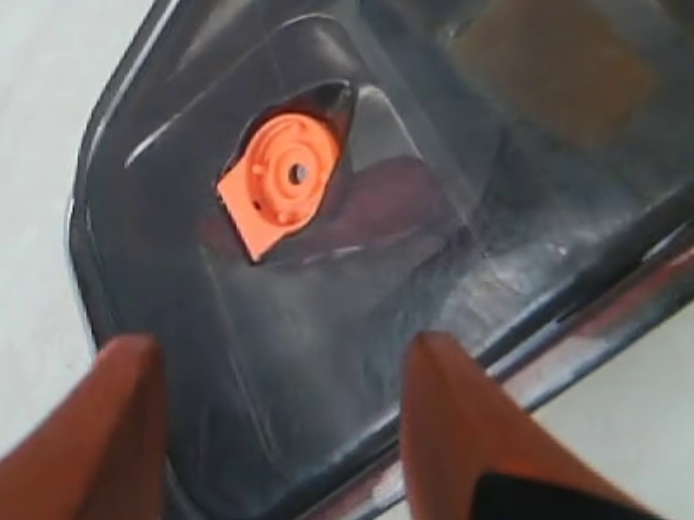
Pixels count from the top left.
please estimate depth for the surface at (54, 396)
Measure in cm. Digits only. 37.1
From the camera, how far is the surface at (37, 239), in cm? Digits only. 39.7
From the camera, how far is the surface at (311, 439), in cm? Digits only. 30.2
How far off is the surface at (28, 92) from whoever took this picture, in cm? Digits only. 42.2
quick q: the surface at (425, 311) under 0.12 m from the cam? No.
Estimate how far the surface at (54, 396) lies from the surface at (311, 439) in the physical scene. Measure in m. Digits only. 0.135
